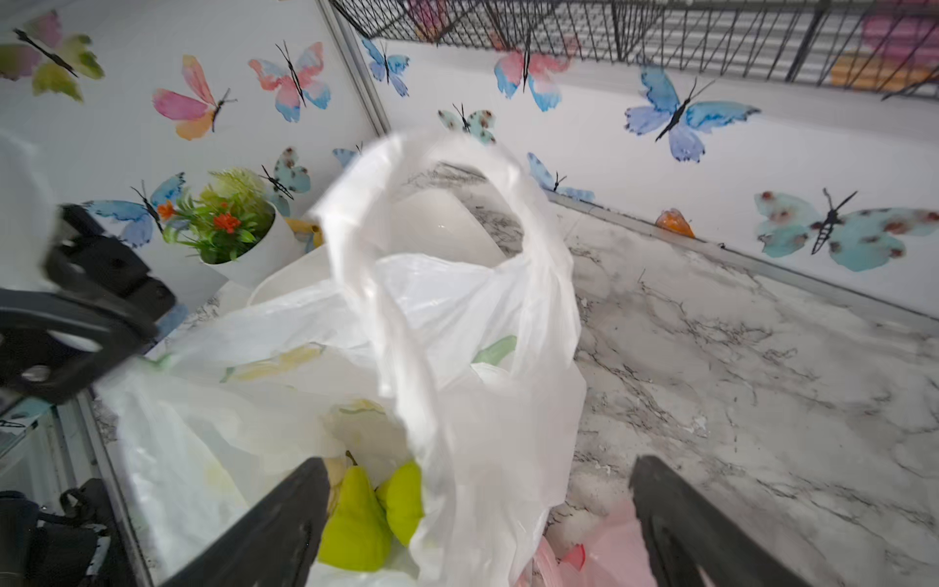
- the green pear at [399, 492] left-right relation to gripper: left
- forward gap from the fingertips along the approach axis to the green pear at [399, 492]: 14 centimetres
